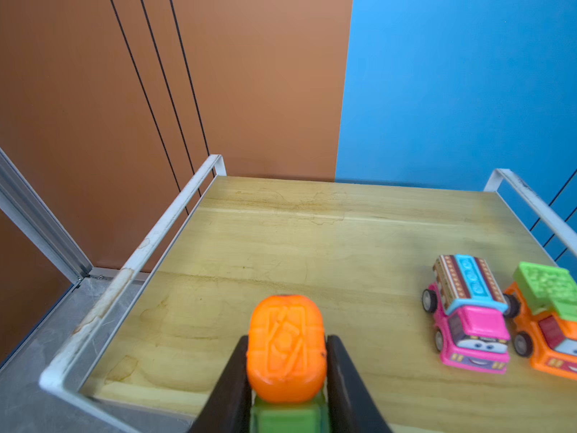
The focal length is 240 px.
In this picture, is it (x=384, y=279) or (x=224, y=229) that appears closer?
(x=384, y=279)

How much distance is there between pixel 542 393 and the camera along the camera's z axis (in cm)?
12.2

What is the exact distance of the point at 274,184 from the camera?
0.26 metres

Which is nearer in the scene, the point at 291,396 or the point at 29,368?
the point at 291,396

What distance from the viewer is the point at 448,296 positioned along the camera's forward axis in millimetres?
132

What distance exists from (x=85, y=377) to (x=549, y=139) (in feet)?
1.66

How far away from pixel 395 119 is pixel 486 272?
0.24 m

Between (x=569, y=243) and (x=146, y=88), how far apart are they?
1.504 ft

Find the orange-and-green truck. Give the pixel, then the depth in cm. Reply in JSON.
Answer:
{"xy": [284, 363], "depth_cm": 7.2}

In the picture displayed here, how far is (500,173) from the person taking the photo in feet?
0.73

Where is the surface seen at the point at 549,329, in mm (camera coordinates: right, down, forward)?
(129, 52, 121)

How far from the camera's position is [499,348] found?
0.387 feet

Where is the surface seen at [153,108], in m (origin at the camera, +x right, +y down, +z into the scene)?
(-0.196, -0.148, 0.351)

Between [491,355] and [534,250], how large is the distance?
0.12m

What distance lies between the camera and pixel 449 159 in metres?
0.34

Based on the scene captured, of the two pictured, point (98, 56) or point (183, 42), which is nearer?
point (183, 42)

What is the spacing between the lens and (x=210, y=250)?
0.20 m

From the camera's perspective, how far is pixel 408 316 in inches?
5.99
